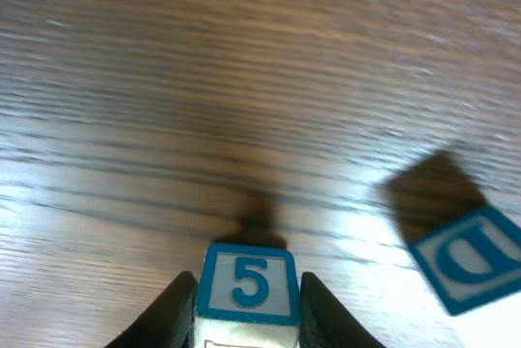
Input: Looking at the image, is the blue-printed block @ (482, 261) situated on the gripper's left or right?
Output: Pretty sure it's right.
